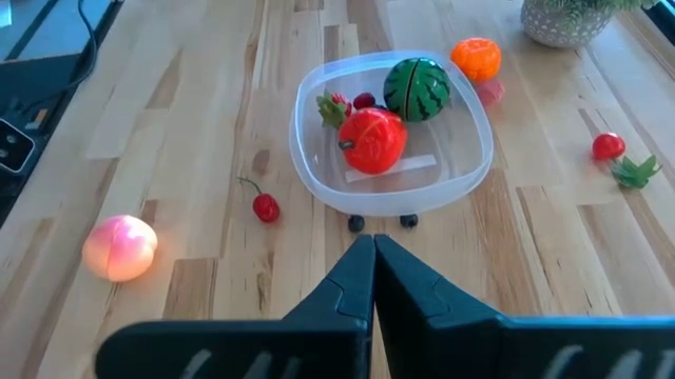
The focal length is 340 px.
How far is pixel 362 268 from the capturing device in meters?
0.079

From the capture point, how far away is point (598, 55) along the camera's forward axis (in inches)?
15.94

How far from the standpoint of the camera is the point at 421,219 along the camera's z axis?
11.98 inches

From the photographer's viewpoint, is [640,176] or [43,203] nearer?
[640,176]

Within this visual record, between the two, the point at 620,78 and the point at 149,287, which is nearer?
the point at 149,287

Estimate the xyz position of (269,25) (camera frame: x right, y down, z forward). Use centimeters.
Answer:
(-10.6, -23.4, 48.2)

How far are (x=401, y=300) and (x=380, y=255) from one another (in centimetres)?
1.8

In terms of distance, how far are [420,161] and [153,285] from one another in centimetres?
26.5

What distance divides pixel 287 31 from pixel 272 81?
0.105m

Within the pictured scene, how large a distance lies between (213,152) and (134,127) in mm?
110

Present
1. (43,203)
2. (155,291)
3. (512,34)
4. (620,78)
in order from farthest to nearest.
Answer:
(512,34)
(620,78)
(43,203)
(155,291)

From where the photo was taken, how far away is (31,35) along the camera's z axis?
504 millimetres

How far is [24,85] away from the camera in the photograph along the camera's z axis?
0.438 meters

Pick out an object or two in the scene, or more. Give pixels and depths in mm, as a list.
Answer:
- big red fruit (371,139): 301 mm

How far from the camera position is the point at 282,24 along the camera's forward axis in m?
0.482

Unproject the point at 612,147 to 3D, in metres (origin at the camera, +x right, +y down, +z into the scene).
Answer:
(0.248, -0.040, 0.314)

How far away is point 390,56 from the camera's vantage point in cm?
42.0

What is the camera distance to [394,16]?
47.5 centimetres
